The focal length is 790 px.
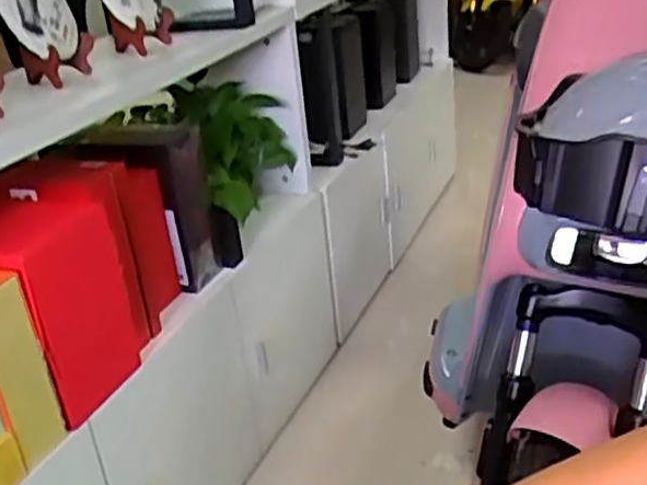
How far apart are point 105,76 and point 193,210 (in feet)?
1.242

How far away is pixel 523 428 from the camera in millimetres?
883

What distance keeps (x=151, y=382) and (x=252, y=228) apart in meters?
0.405

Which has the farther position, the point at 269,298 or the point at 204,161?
the point at 269,298

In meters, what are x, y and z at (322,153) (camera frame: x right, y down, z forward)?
(-0.003, -0.200, 1.797)

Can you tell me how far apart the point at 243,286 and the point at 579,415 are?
67.5 cm

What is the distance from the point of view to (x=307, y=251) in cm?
164.8

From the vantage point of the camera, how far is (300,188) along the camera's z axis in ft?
5.644

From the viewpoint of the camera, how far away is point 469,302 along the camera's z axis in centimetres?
141.5

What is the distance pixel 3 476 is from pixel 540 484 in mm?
709

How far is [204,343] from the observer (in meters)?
1.290

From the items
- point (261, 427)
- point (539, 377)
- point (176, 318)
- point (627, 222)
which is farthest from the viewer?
point (261, 427)

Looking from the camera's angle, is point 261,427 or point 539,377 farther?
point 261,427

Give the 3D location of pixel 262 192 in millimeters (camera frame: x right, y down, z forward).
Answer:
(-128, -104, 1646)

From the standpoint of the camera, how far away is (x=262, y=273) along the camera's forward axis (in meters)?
1.471

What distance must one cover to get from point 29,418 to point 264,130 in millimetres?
826

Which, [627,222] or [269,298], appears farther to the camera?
[269,298]

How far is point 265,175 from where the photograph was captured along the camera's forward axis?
63.72 inches

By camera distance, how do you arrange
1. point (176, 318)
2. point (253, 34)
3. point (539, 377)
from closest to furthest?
point (539, 377)
point (176, 318)
point (253, 34)

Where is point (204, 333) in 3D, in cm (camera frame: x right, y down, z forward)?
(-20.0, 15.2, 130.3)

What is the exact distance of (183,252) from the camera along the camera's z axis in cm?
130.4

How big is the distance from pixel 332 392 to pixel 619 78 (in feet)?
3.816

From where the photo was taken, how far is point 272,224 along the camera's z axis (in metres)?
1.511
